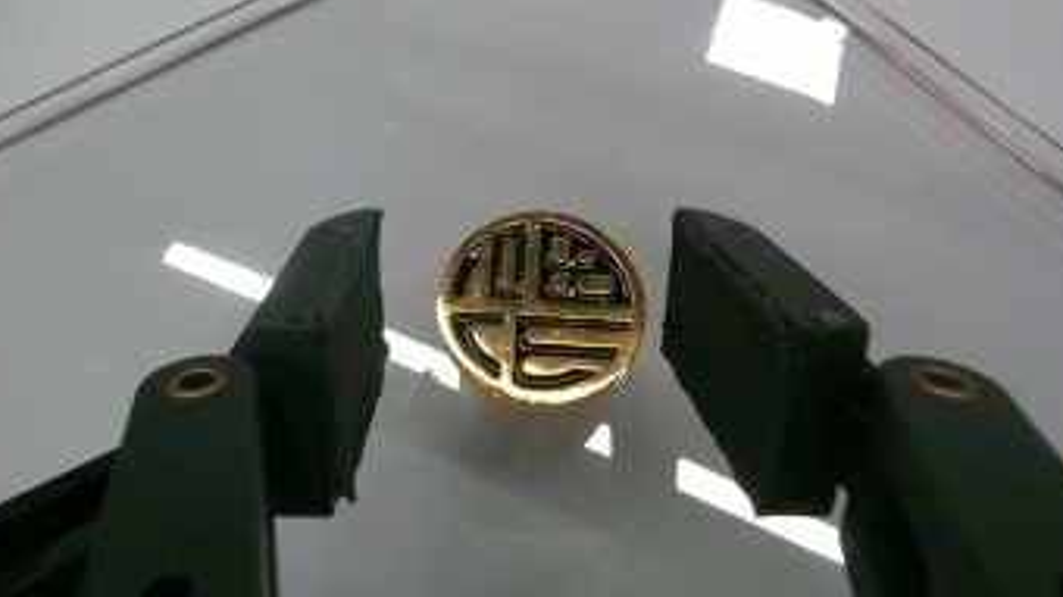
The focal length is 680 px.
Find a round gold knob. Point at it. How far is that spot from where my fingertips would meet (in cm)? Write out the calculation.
Where the fingertips would meet: pixel (524, 273), depth: about 11.2 cm
Round gold knob: pixel (539, 307), depth: about 11.0 cm
Forward = object depth - fingertip depth = 11.0 - 11.2 = -0.2 cm
Right of the fingertips: about 0.2 cm
Down from the fingertips: about 0.5 cm
Total distance = sqrt(forward^2 + right^2 + down^2) = sqrt((-0.2)^2 + 0.2^2 + 0.5^2) = 0.6 cm
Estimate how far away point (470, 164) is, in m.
0.164
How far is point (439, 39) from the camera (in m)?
0.185
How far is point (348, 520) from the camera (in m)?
0.127
